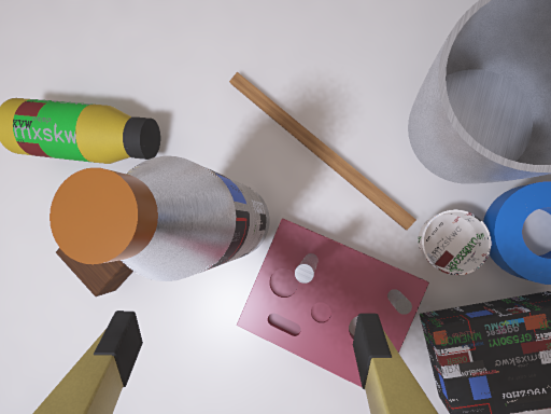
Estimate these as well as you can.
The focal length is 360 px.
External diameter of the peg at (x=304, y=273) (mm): 10
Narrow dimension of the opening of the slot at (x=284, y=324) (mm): 9
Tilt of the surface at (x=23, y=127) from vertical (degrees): 78
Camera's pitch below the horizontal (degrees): 81
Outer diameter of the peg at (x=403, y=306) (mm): 9
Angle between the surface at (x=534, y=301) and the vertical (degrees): 0
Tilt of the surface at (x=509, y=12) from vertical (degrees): 1
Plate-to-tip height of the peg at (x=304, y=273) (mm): 68
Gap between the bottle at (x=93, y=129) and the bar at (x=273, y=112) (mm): 62
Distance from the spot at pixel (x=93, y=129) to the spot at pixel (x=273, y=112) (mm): 127
